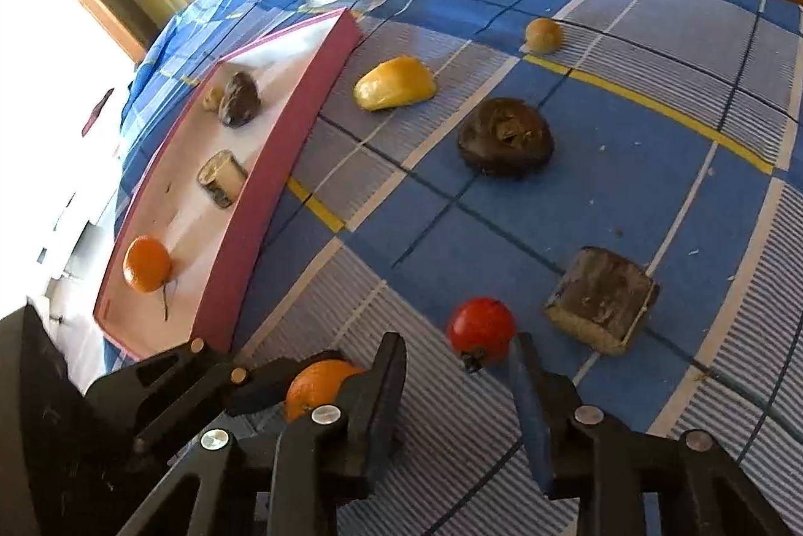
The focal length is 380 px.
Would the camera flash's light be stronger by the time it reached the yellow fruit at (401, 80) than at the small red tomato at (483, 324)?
no
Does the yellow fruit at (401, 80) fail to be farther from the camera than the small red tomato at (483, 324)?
no
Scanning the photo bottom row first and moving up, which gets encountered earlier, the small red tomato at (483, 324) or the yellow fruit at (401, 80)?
the small red tomato
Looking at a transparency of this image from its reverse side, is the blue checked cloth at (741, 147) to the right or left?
left
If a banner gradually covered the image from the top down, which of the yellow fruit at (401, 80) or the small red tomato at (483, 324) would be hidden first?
the yellow fruit
